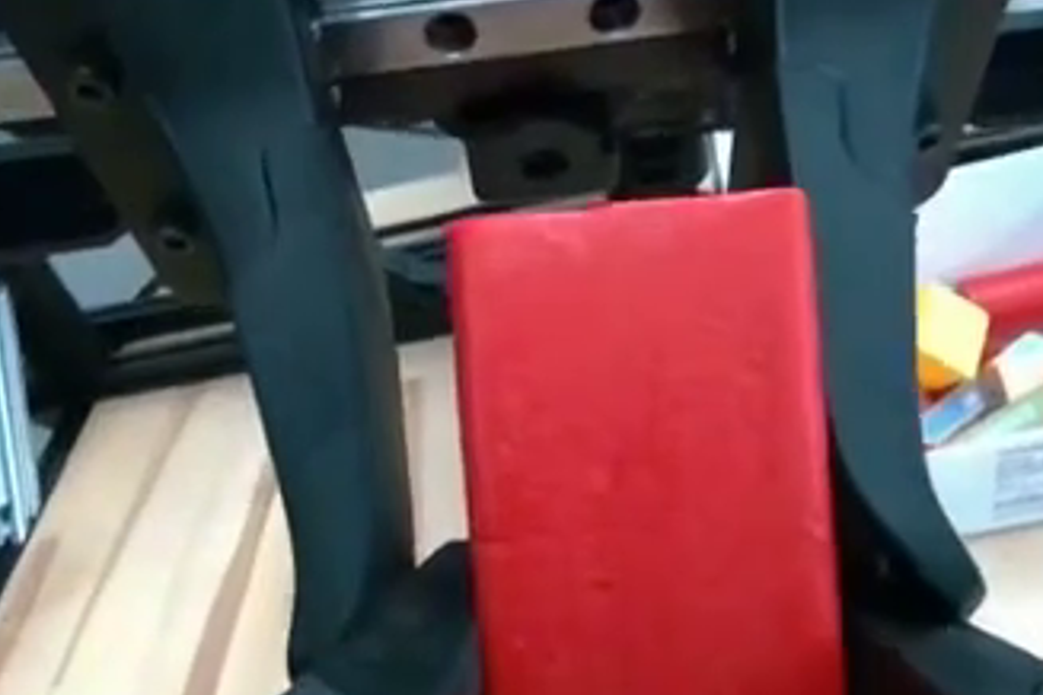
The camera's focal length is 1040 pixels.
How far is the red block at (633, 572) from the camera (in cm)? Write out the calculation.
Physical span ≈ 2.8 cm
Endpoints: (476, 585), (833, 557)
Apparent span = sqrt((833 - 476)^2 + (585 - 557)^2) = 358 px
Depth = focal length * physical span / apparent span = 1040 * 2.8 / 358 = 8.1 cm
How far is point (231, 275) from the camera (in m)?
0.10
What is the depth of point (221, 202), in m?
0.10
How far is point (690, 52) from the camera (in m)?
0.12
